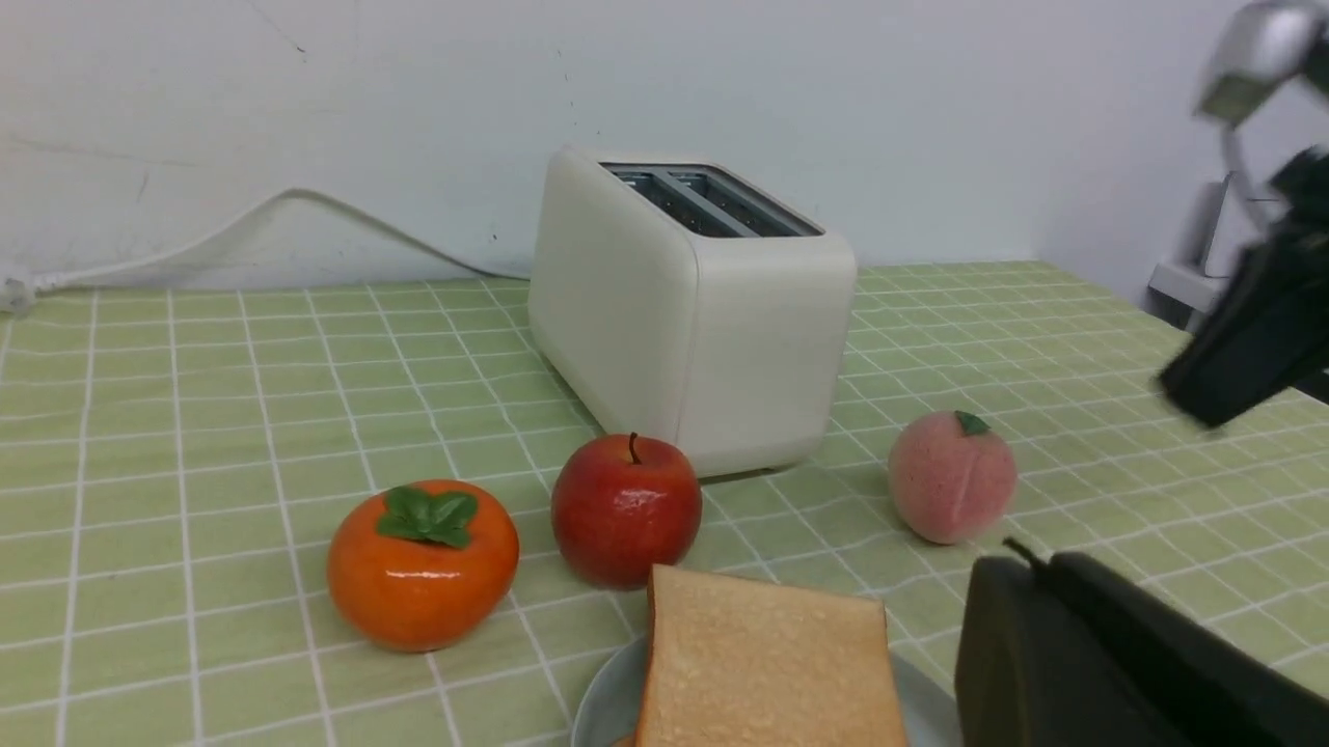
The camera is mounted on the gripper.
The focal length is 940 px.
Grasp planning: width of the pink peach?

~73 mm.

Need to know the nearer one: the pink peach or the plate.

The plate.

